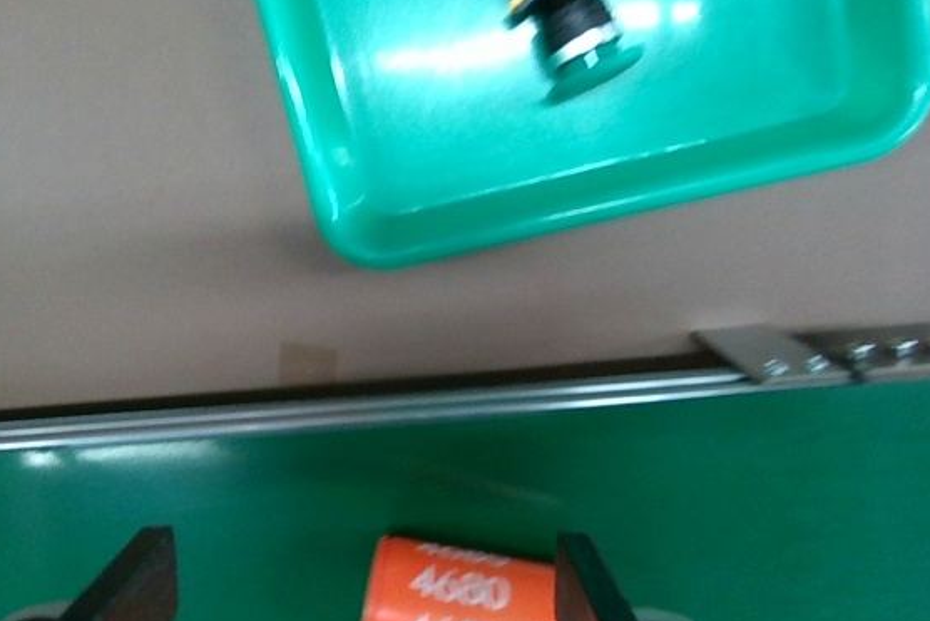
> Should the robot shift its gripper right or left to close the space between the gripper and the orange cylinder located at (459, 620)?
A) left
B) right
B
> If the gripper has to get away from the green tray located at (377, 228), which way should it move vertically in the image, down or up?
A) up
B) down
B
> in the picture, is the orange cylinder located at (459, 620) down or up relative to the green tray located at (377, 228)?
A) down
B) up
A
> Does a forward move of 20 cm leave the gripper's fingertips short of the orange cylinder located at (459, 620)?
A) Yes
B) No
B
